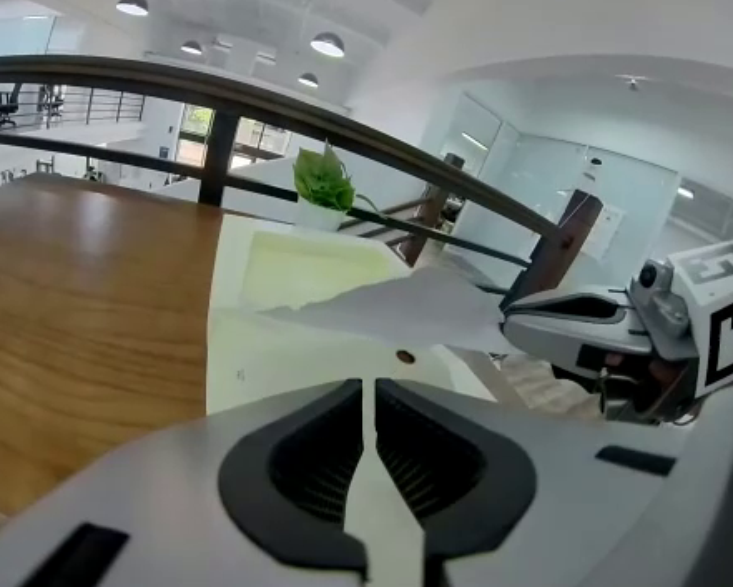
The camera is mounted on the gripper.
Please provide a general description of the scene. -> The view is from a gripper above a wooden surface on which pale yellow and white sheet-like material is lying, with a small plant near the far edge. A second gripper reaches in from the right and appears to hold a piece of the thin material. Behind a dark railing there is a bright, white-walled interior with glass partitions and hanging lamps.
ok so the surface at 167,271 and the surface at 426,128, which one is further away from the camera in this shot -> The surface at 426,128.
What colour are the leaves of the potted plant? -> Bright green
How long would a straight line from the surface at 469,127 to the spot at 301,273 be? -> ~3.742 m.
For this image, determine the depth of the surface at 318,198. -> ~0.451 m.
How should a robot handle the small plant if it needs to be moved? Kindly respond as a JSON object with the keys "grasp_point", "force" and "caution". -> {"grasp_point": "the white pot beneath the leaves", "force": "gentle but secure", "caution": "Keep the pot upright and avoid pinching the leaves or striking the railing."}
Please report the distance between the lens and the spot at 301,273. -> ~0.404 m.
